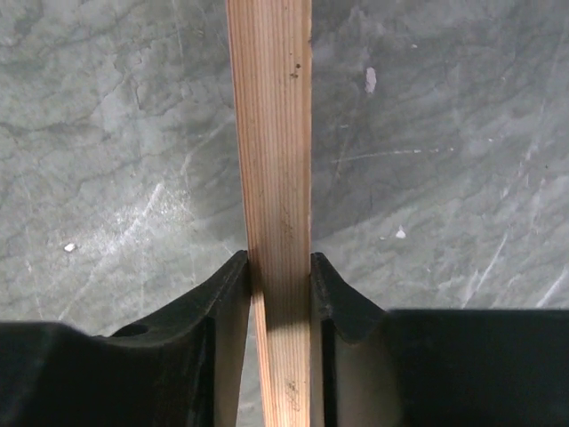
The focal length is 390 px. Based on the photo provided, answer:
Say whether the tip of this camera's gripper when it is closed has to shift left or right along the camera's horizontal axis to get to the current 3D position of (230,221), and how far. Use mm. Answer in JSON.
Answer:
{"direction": "left", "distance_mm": 20}

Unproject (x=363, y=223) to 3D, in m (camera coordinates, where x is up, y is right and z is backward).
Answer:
(-0.004, 0.033, -0.161)

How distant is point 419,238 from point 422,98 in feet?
0.20

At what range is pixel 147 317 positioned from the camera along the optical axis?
86 millimetres

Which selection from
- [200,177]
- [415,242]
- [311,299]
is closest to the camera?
[311,299]

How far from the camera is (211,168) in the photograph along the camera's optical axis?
0.466 ft

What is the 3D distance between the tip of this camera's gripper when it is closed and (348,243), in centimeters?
3.3

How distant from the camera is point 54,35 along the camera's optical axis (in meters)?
0.12

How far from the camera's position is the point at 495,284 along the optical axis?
18.7 cm

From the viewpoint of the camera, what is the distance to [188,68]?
0.409 feet

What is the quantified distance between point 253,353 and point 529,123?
160 millimetres

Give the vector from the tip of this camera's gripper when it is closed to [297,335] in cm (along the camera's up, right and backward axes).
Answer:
(-2.4, 0.6, 1.8)

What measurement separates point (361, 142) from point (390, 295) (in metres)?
0.08

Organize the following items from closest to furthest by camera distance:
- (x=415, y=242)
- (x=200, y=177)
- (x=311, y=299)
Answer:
(x=311, y=299)
(x=200, y=177)
(x=415, y=242)

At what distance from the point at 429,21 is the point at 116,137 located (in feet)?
0.37

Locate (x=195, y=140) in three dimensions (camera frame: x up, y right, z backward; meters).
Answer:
(0.025, -0.031, -0.136)

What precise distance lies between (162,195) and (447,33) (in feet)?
0.38

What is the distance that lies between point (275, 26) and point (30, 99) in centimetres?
8.5

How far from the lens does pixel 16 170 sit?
0.14 m

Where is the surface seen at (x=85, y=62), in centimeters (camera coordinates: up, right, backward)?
(4.7, -6.2, -12.1)

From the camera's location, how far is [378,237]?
0.17 metres

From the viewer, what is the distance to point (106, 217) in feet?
0.48

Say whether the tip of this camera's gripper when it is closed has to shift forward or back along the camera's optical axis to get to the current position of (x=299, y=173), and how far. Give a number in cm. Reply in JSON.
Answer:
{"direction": "back", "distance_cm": 4.0}

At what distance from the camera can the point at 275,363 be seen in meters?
0.14

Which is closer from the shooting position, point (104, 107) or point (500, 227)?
point (104, 107)

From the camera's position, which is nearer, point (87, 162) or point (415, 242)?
point (87, 162)

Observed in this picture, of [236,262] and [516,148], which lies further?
[516,148]
